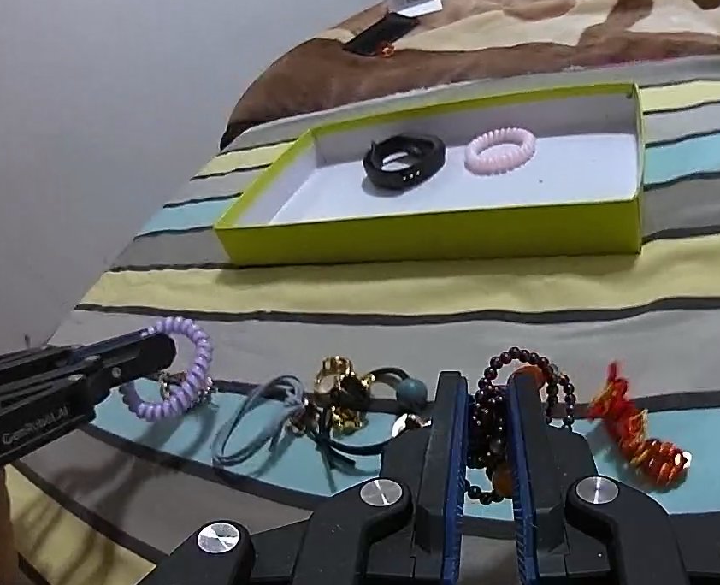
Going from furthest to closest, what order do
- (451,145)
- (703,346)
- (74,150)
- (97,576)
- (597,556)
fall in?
1. (74,150)
2. (451,145)
3. (97,576)
4. (703,346)
5. (597,556)

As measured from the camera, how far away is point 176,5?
1.431 m

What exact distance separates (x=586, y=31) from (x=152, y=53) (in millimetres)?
1311

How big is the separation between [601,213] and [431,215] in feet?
0.285

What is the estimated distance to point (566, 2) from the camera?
798mm

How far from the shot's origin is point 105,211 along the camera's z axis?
152.8 cm

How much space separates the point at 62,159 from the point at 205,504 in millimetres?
1522

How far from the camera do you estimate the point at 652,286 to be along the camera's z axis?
0.211 m

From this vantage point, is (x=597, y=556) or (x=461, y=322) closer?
(x=597, y=556)

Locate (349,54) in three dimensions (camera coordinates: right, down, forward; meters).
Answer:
(-0.036, -0.447, 0.930)

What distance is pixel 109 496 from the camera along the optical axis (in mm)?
247

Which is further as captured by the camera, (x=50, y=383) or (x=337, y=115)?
(x=337, y=115)

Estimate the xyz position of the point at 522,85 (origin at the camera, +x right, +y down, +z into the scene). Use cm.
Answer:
(13.9, -18.5, 42.5)

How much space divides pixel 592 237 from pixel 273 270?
206 millimetres

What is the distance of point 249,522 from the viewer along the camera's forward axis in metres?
0.207

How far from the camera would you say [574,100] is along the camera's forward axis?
332mm

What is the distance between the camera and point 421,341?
0.816 feet

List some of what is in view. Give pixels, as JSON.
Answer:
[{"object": "dark red bead bracelet", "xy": [528, 368]}]
